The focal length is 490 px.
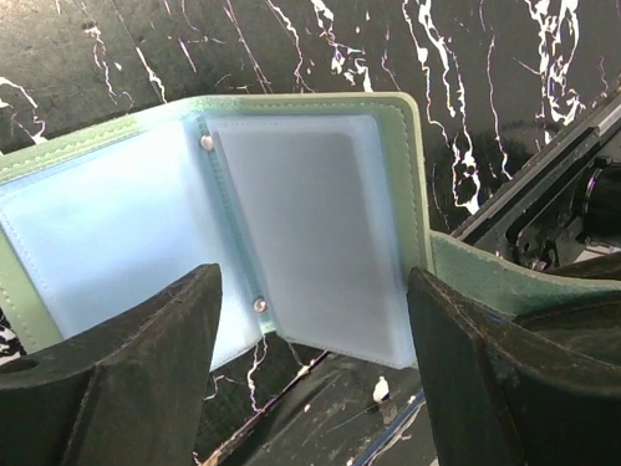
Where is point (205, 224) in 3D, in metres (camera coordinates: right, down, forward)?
(-0.038, -0.003, 0.178)

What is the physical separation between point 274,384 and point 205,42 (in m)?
0.15

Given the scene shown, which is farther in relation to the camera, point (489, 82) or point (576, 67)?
point (576, 67)

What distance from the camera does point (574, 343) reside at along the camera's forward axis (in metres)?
0.12

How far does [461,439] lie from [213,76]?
0.465 ft

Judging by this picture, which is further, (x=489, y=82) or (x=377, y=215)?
(x=489, y=82)

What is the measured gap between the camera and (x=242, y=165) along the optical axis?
16.4 cm

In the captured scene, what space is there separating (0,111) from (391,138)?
11.3 cm

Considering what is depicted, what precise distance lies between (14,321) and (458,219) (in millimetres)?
223

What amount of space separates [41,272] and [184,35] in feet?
0.30

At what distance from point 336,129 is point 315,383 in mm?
153

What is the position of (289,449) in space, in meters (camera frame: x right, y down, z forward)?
(-0.010, 0.108, 0.246)

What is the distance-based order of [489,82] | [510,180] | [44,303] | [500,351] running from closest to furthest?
[500,351], [44,303], [489,82], [510,180]

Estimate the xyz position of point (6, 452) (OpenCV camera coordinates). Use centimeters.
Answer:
(-3.3, 2.4, 5.3)

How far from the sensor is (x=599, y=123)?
35.5cm

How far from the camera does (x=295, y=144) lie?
0.480 ft

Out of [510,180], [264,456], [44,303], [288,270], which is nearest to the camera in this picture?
[44,303]

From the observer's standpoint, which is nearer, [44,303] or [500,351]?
[500,351]

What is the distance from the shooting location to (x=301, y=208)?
6.18 inches

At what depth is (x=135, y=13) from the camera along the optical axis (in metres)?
0.16

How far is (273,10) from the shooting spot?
0.18m

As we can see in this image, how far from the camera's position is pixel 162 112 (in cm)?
16.4

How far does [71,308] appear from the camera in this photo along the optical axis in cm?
15.9
